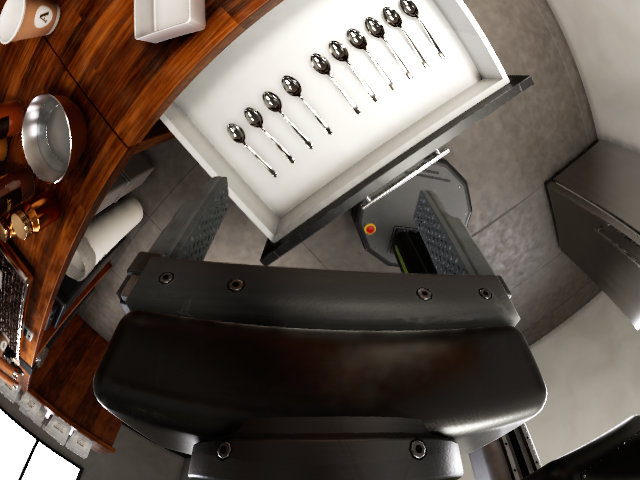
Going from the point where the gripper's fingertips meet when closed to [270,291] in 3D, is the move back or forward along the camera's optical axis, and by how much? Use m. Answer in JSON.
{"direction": "back", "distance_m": 0.091}

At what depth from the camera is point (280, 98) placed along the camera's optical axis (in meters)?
0.47

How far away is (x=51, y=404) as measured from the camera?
121.9cm

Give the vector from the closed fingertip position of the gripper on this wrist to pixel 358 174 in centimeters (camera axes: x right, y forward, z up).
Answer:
(6.3, 30.9, 8.6)

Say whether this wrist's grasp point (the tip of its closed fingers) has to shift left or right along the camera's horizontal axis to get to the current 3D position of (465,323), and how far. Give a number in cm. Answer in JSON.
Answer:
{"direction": "right", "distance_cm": 3.5}

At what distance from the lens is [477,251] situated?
11.2 cm

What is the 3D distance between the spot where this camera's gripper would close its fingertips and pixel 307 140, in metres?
0.38

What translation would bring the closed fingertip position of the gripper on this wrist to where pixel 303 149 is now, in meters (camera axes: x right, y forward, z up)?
(-0.033, 0.358, 0.146)

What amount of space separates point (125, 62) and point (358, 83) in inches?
15.56

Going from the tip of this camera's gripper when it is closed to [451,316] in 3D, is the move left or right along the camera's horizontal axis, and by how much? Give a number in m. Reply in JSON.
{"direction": "right", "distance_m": 0.032}

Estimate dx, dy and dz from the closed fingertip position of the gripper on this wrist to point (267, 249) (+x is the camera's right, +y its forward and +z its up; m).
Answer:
(-0.102, 0.373, -0.043)

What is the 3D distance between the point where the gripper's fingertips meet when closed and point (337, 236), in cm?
130.0

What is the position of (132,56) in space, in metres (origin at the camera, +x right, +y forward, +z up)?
(-0.279, 0.299, 0.273)

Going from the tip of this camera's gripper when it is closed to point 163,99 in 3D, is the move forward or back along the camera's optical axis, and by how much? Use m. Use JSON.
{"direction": "forward", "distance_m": 0.175}

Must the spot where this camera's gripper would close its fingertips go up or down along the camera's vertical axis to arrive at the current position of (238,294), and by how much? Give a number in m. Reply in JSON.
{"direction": "down", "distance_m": 0.039}

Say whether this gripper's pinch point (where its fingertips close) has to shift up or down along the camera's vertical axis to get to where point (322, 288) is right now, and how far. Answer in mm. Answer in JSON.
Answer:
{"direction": "down", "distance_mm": 38}

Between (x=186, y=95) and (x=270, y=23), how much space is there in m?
0.21

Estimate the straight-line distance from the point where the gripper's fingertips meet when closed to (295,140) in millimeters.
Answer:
388

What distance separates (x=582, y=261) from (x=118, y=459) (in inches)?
229.38

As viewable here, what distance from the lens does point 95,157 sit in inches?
14.66
